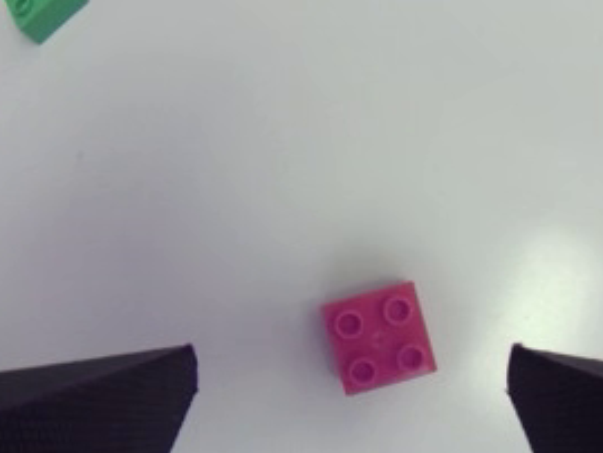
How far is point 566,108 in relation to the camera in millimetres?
177

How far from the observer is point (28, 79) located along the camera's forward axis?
0.205m

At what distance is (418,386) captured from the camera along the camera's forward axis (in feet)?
0.579

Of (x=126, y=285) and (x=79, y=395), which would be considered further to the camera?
(x=126, y=285)

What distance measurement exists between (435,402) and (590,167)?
0.357 ft

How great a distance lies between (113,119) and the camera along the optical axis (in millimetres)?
198

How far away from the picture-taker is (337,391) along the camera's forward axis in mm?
180

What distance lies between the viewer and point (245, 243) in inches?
7.39

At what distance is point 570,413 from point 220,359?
0.136 meters

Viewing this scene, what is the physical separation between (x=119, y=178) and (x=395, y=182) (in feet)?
0.354

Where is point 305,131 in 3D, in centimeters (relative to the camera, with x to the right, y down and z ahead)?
(0.1, -3.5, 18.8)

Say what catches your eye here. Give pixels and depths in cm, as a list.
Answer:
- red brick [379,337]: 16.1 cm

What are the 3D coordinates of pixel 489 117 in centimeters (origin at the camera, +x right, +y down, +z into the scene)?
(7.1, -4.2, 18.1)

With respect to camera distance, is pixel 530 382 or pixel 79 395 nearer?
pixel 79 395

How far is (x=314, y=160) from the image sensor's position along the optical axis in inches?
7.36

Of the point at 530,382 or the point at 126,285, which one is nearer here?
the point at 530,382

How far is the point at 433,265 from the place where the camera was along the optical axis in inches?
7.05

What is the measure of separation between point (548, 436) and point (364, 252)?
10.7 centimetres
